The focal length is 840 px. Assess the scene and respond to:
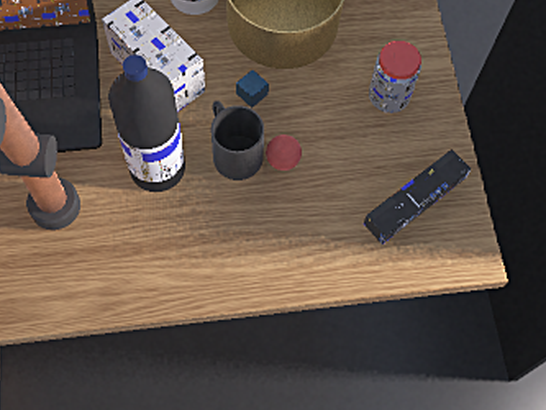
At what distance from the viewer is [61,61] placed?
1.398 metres

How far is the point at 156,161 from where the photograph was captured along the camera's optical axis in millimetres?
1227

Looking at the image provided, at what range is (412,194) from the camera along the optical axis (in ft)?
4.261

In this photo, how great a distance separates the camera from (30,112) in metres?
1.362

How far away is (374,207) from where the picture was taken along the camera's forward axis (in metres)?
1.330

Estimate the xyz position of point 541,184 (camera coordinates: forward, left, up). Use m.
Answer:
(1.798, -0.577, 0.044)

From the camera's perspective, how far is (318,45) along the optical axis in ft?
4.529

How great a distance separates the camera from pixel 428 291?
1284mm

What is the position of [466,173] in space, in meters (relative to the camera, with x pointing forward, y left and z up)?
(1.318, -0.304, 0.051)

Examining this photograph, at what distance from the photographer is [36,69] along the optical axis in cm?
139.2

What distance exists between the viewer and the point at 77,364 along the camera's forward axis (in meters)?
2.163
